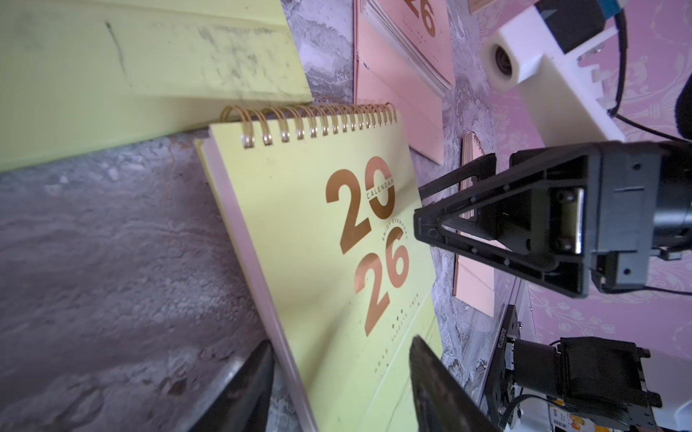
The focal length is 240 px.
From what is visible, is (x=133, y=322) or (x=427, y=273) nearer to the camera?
(x=133, y=322)

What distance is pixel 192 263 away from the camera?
9.2 centimetres

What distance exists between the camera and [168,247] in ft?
0.287

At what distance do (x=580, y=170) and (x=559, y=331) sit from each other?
2.474 ft

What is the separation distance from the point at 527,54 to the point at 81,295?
216 millimetres

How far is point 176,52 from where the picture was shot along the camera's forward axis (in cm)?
9.1

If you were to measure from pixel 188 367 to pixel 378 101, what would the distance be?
188mm

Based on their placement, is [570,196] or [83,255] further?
[570,196]

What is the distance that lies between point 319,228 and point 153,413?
0.080 metres

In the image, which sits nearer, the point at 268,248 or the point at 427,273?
the point at 268,248

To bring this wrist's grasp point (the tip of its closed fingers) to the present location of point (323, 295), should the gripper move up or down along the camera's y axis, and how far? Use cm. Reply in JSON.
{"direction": "up", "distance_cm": 1.9}

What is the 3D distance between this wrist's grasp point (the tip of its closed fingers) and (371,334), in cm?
3.5

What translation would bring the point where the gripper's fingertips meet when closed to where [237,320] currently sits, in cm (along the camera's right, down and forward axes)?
(-4.4, -0.8, 0.5)

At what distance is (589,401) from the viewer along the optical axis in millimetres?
291

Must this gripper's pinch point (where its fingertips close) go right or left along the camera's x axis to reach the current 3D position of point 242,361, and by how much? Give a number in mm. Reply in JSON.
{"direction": "left", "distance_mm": 42}

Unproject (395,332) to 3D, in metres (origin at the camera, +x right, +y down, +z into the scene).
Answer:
(0.032, 0.068, 0.147)

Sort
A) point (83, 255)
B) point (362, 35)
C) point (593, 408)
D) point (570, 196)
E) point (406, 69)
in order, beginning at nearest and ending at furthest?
point (83, 255) < point (570, 196) < point (362, 35) < point (406, 69) < point (593, 408)

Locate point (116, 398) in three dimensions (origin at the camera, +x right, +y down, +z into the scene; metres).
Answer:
(-0.070, 0.054, 0.075)

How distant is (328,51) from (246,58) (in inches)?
2.69

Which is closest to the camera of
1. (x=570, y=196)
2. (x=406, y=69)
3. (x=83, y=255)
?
(x=83, y=255)

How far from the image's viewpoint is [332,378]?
99 mm

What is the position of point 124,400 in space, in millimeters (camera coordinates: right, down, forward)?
(-69, 56, 76)

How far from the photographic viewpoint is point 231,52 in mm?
107

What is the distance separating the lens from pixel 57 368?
0.221 feet

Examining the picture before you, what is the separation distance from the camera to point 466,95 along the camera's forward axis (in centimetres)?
38.5

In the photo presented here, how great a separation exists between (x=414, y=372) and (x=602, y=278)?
0.111 m

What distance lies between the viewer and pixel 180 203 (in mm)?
91
